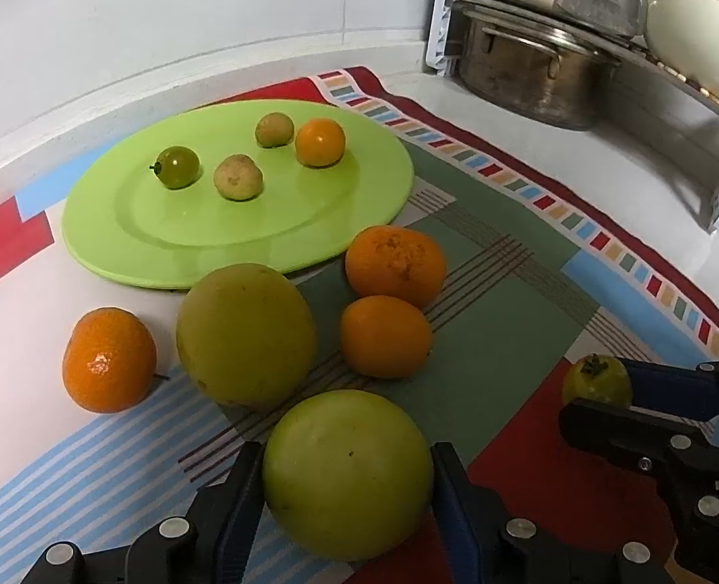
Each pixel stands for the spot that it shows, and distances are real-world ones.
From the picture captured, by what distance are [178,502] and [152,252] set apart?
0.404 ft

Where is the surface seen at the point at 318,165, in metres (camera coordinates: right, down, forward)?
(-0.026, -0.083, 0.254)

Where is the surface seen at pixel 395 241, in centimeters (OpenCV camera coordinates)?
(1.4, -2.1, 16.3)

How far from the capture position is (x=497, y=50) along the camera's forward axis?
373 millimetres

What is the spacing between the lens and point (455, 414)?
0.490 feet

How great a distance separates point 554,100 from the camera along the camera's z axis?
1.254ft

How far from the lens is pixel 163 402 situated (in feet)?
0.47

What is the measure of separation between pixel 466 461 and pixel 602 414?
53 millimetres

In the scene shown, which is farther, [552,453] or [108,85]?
[108,85]

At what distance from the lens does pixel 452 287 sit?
7.78 inches

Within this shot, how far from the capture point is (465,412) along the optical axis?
0.15 meters

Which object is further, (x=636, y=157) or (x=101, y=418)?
(x=636, y=157)

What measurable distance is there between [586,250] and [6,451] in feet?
1.11

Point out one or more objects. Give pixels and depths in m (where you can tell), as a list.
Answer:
- large green round fruit (347, 472): 0.088 m
- lime green plate (140, 244): 0.190 m
- white kettle (708, 58)

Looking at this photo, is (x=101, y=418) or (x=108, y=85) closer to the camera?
(x=101, y=418)

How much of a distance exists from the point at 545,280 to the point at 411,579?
0.17 meters

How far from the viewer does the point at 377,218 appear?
200 mm

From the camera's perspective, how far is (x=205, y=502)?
81mm
